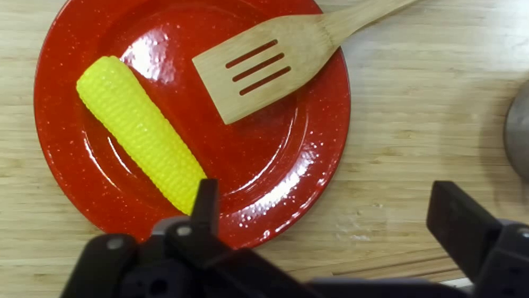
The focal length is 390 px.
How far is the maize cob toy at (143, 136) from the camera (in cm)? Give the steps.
True size ≈ 3.9 cm
Endpoints: (126, 152), (165, 118)
Size in pixels = √((165 − 126)² + (152 − 118)²) = 52 px
Distance from the camera = focal length × true size ÷ size in pixels = 390 × 3.9 ÷ 52 = 29.2 cm
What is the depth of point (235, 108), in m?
0.301
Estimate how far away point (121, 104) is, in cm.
29.1
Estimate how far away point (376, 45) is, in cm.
33.7
